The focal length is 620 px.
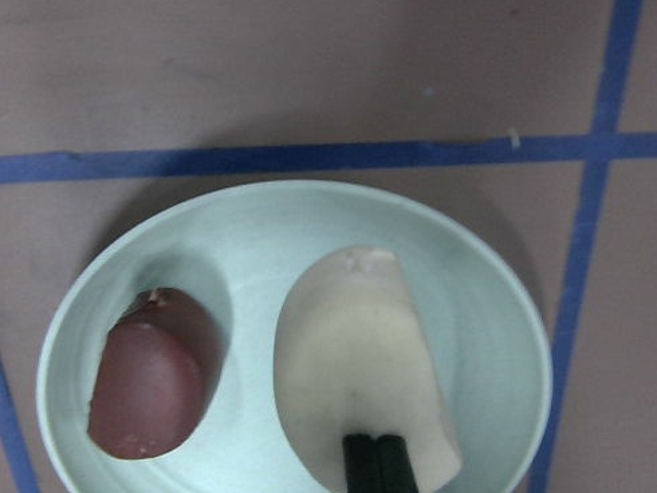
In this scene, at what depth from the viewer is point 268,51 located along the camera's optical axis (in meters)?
0.206

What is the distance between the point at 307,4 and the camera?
0.201m

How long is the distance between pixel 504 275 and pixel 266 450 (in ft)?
0.441

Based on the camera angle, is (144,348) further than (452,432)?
Yes

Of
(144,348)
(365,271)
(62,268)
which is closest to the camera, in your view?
(365,271)

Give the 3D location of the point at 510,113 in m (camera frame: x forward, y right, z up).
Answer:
(0.219, 0.064, 0.047)

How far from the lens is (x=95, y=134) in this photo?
21.6 cm

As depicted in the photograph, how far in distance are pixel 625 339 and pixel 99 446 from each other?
217 millimetres

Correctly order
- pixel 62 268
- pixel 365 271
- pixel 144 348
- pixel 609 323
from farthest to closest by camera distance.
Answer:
pixel 609 323
pixel 62 268
pixel 144 348
pixel 365 271

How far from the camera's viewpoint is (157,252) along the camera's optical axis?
0.743 ft

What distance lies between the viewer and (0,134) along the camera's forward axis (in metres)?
0.214

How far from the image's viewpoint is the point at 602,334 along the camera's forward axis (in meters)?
0.263

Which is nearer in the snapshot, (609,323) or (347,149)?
(347,149)

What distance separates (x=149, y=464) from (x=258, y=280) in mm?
103

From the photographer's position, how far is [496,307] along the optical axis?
0.777ft

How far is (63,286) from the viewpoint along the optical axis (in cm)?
24.0

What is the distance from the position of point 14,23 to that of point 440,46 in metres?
0.139

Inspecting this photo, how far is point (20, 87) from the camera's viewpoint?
0.681 ft

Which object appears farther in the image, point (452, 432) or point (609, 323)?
point (609, 323)

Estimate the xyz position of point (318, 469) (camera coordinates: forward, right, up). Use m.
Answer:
(0.166, -0.003, -0.060)

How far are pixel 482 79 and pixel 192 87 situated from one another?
99mm

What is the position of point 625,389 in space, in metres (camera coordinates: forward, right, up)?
(0.276, 0.132, -0.064)

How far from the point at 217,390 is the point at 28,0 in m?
0.161
